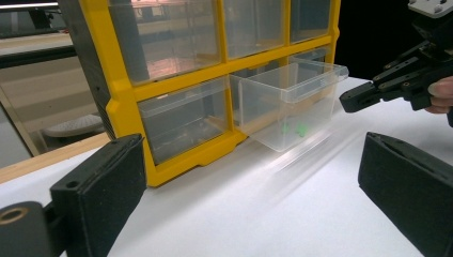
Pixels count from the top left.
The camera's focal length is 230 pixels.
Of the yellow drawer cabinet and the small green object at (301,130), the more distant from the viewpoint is the small green object.
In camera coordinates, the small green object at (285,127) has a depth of 266 mm.
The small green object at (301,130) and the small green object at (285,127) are 38 mm apart.
